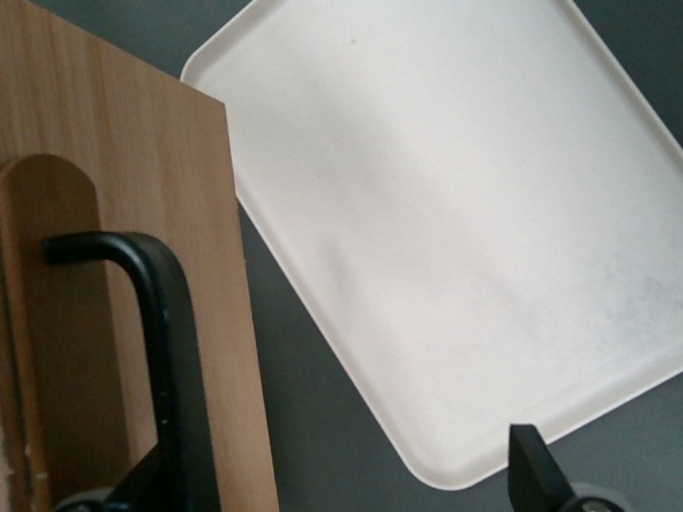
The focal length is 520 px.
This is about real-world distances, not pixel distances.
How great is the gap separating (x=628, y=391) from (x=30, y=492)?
0.34 meters

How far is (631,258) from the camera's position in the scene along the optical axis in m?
0.33

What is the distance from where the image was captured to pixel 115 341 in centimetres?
15.3

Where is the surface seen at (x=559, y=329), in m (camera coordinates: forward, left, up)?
(0.345, -0.150, -0.050)

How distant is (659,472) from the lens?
1.081ft

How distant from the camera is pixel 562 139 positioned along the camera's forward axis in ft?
1.11

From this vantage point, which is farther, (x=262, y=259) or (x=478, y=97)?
(x=262, y=259)

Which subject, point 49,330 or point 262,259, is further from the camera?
point 262,259

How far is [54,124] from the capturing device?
0.519 feet

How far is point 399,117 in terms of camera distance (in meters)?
0.37

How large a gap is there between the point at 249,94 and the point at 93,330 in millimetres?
300

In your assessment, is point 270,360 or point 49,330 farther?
point 270,360

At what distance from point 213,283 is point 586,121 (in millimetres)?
264

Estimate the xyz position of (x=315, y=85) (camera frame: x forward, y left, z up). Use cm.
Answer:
(39.2, 1.9, 12.8)

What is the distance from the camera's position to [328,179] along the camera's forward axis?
39.2cm

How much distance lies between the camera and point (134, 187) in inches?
7.26

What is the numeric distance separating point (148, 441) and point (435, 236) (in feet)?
0.83

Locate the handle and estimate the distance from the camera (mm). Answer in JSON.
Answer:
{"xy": [173, 377], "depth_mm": 122}
